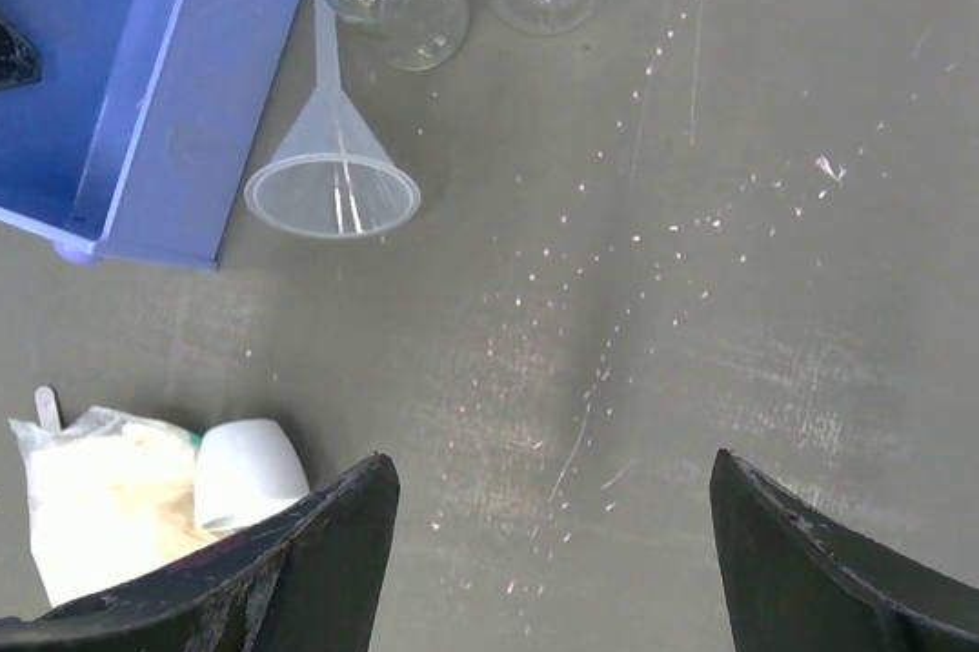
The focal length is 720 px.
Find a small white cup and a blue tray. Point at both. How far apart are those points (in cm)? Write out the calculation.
Small white cup: pixel (250, 472), depth ≈ 27.8 cm
Blue tray: pixel (144, 159), depth ≈ 24.5 cm
Gap in the image plane ≈ 11.5 cm
Depth gap = 27.8 - 24.5 = 3.3 cm
Distance = √(gap in the image plane² + depth gap²) = √(11.5² + 3.3²) = 12.0 cm
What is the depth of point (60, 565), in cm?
29.0
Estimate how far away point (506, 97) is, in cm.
29.7
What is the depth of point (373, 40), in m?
0.28
